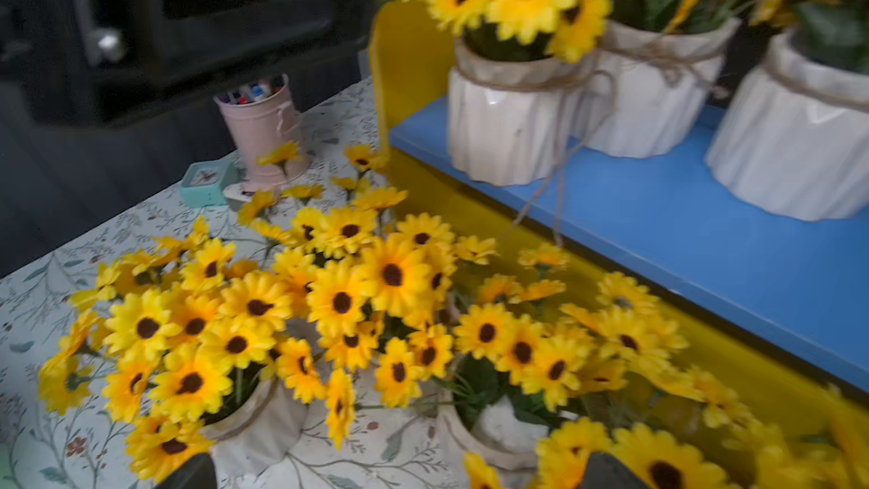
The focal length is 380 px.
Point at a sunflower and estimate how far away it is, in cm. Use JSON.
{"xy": [188, 392], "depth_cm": 19.6}
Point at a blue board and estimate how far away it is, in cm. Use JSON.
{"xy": [847, 291], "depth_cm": 20.6}
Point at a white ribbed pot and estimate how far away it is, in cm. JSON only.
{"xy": [806, 156], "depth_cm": 21.9}
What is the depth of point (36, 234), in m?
0.504
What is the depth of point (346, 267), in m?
0.210
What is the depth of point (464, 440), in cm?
23.4
